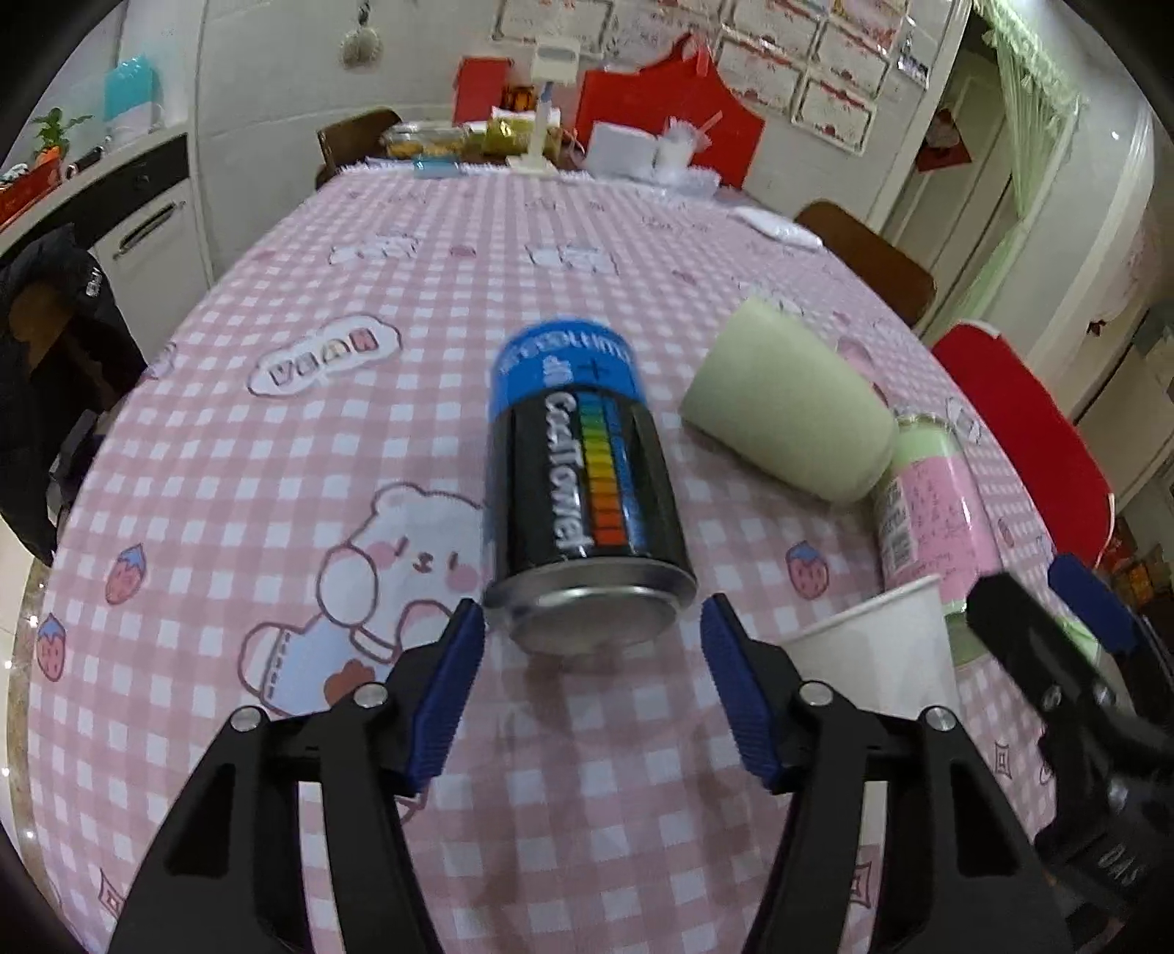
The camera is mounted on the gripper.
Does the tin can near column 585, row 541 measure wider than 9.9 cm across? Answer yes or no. no
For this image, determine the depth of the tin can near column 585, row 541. roughly 11.2 cm
